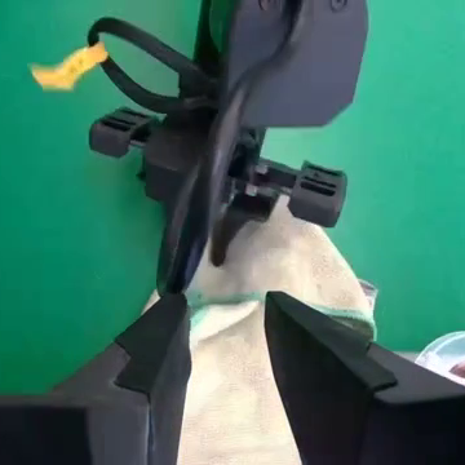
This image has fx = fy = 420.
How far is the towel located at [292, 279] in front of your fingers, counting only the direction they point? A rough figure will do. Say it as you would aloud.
eighteen centimetres

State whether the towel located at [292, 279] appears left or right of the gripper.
right

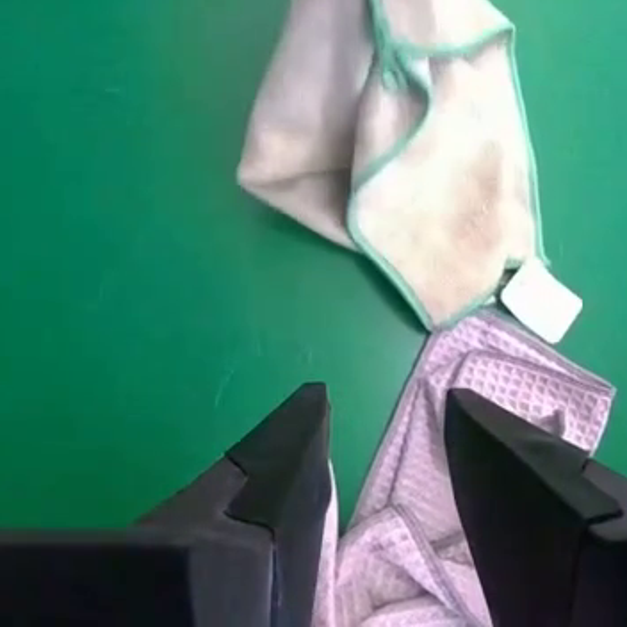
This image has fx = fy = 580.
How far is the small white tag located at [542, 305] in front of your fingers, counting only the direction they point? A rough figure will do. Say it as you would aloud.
twenty-three centimetres

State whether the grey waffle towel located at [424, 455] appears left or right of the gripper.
right

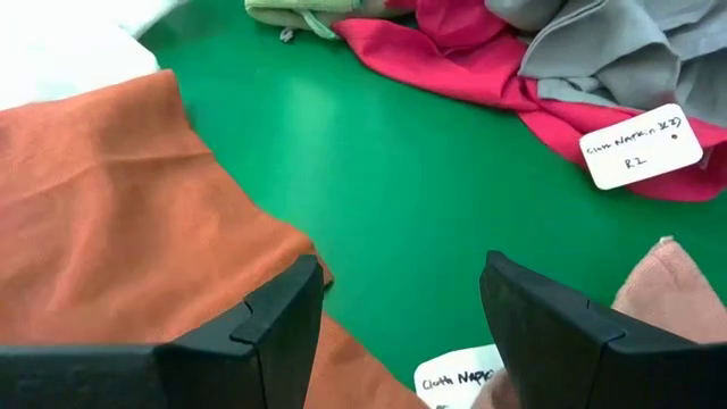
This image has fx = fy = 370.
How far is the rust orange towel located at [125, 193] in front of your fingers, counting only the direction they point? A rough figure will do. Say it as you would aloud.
seven centimetres

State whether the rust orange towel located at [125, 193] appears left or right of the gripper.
left

